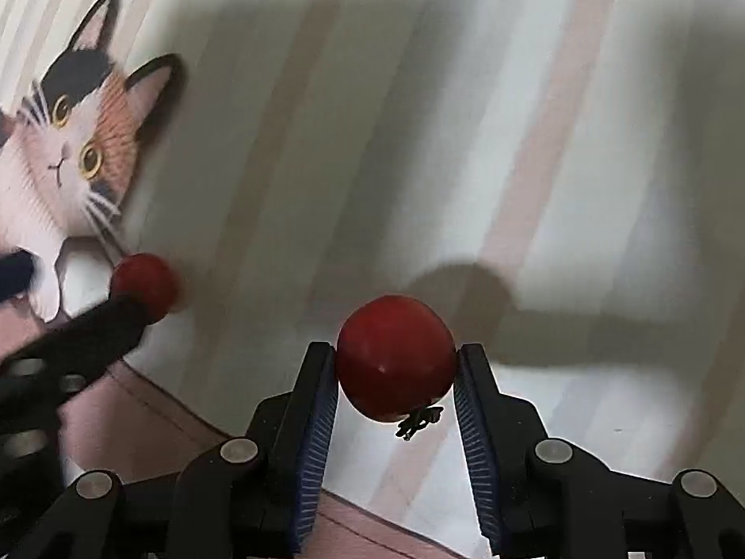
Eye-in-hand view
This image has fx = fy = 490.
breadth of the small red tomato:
3 cm
